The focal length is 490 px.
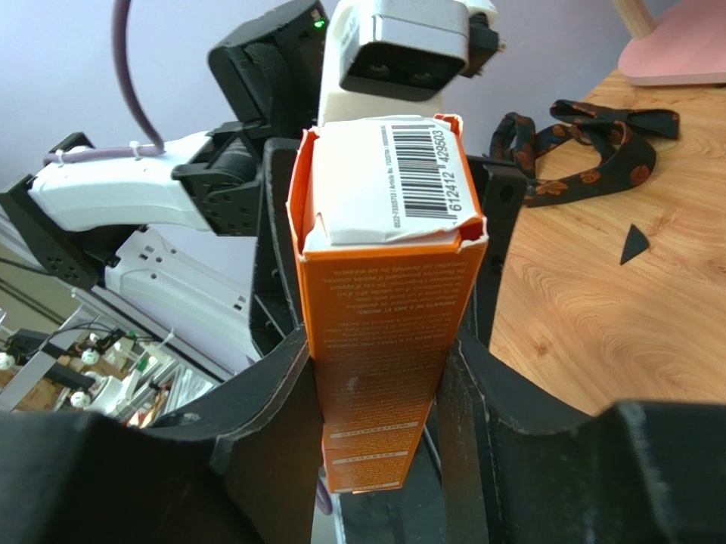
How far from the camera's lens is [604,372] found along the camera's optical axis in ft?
1.339

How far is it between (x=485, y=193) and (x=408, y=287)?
0.426 ft

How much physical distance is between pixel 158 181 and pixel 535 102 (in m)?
0.642

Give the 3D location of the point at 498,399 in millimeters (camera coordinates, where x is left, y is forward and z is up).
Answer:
(-23, 81, -21)

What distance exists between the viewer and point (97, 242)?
0.464 meters

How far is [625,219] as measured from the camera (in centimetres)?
50.7

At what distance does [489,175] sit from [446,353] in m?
0.119

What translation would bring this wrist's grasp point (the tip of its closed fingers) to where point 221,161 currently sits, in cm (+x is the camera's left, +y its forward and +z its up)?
(9.6, 16.9, 8.8)

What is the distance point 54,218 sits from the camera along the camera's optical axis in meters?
0.433

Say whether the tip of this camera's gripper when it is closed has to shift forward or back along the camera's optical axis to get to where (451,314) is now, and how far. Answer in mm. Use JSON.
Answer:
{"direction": "back", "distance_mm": 45}

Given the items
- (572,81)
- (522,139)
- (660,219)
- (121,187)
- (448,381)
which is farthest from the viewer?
(572,81)

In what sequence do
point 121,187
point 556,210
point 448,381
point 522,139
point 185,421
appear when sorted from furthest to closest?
1. point 522,139
2. point 556,210
3. point 121,187
4. point 448,381
5. point 185,421

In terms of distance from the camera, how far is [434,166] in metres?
0.094

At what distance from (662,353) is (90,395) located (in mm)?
1429

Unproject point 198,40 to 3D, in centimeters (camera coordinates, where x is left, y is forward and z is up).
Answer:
(22.7, 67.7, 32.1)

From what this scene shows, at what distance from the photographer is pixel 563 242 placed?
1.823 feet

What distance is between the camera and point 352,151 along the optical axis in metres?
0.096

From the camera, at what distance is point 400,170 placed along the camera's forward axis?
3.69 inches

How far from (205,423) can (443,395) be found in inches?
2.11

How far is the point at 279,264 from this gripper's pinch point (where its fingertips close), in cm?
6.8

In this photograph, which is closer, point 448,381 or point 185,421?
point 185,421

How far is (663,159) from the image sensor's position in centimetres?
52.6

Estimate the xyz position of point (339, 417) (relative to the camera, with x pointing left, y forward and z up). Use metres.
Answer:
(0.006, 0.138, -0.041)

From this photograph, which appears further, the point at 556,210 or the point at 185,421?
the point at 556,210

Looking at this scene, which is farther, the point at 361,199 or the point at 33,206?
the point at 33,206

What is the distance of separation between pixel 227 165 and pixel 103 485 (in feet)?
0.959

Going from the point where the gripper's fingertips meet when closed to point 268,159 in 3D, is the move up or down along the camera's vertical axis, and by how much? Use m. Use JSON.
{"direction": "up", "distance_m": 0.060}
